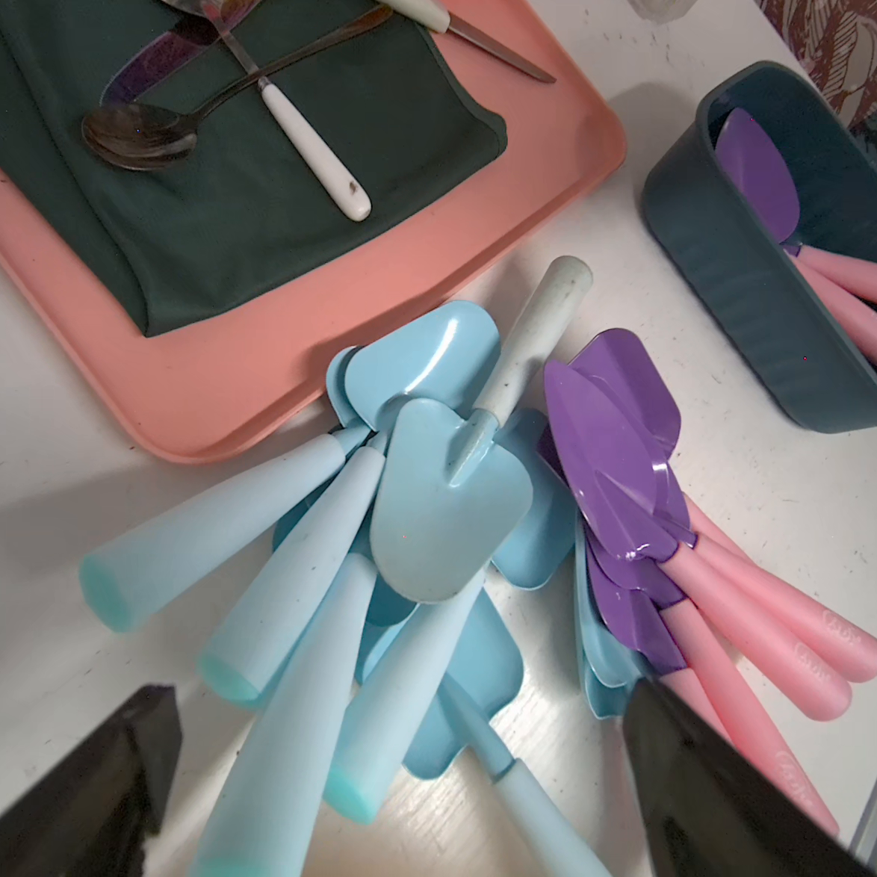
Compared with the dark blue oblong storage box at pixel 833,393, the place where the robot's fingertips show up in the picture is lower.
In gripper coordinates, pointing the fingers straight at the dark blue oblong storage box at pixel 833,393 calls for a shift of 10.9 in to the right and 1.8 in down.
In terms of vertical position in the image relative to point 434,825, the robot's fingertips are further up.
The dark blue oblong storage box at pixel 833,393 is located 14.4 in from the end effector's fingertips.
